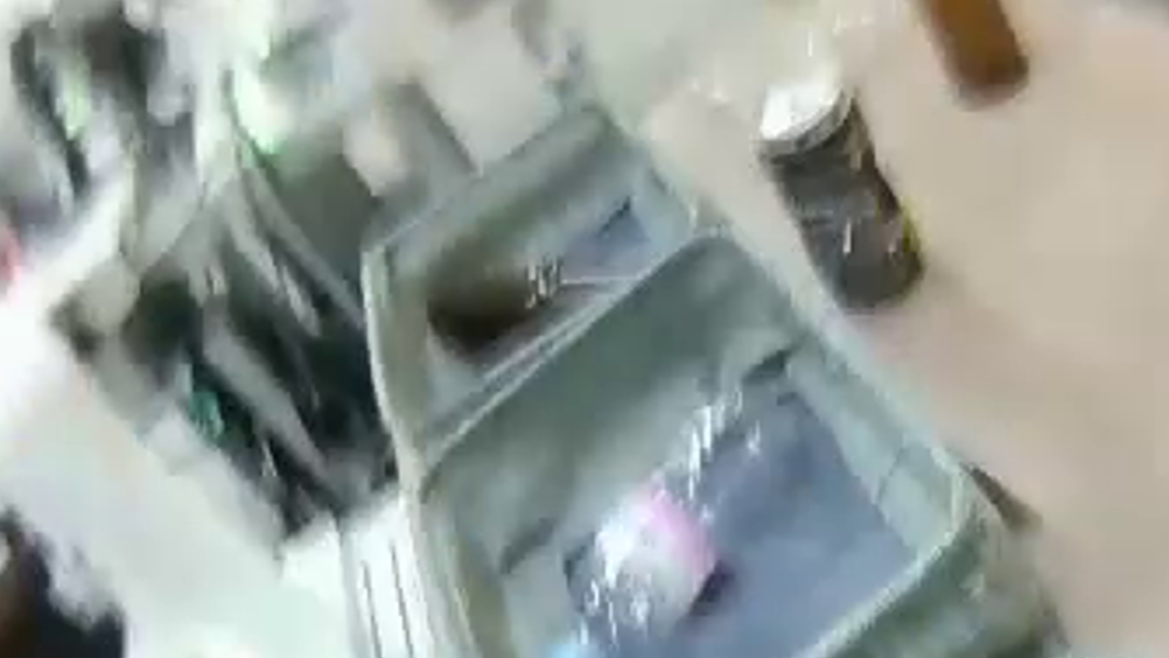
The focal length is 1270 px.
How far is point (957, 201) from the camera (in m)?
0.744
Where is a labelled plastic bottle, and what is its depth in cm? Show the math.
Location: (659, 554)
Opposite edges: (622, 501), (716, 580)
Apparent span = √((716 - 622)² + (580 - 501)²) = 123 px
Physical span ≈ 5.9 cm
Depth = focal length × physical span / apparent span = 1270 × 5.9 / 123 = 60.9 cm
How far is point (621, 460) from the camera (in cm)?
68.5
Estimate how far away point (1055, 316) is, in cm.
63.6
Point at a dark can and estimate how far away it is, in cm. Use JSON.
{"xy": [813, 141], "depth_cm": 62.3}
